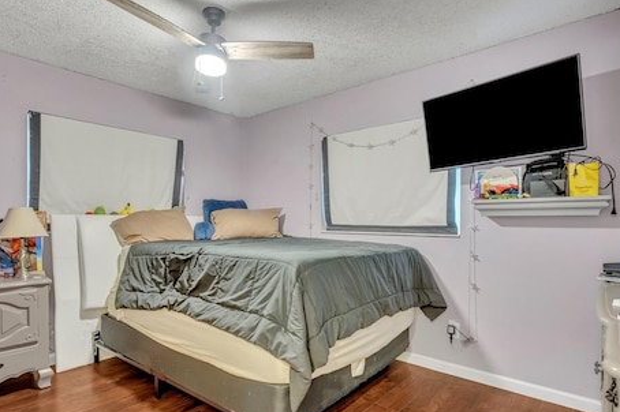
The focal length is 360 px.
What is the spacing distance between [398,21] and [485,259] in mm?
1784

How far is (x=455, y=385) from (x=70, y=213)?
3.38 metres

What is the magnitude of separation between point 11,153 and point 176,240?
1.41 meters

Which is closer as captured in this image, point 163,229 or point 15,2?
point 15,2

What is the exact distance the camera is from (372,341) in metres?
2.27

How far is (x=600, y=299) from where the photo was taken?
140 centimetres

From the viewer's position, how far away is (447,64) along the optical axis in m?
2.92

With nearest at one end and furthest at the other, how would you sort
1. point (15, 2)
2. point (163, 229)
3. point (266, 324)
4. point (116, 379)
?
point (266, 324)
point (15, 2)
point (116, 379)
point (163, 229)

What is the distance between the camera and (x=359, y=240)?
339 cm

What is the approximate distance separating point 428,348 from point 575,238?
135 centimetres

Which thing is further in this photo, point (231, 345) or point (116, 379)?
point (116, 379)

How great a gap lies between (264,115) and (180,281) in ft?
8.35

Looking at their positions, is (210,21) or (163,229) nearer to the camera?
(210,21)

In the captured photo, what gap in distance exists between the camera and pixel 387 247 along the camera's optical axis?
2761 mm

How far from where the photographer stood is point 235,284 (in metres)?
2.01

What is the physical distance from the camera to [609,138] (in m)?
2.25

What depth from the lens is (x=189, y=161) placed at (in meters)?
3.92

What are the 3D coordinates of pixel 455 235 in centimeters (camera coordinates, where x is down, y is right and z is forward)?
(23, 113, 282)

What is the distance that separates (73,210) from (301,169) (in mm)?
2163

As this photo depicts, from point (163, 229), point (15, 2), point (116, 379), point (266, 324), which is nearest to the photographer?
point (266, 324)

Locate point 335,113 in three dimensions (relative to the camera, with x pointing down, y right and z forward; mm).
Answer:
(-919, 250, 3636)

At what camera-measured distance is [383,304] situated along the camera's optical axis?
2.31 meters

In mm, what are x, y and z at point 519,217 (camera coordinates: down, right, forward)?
(84, 1464, 2540)
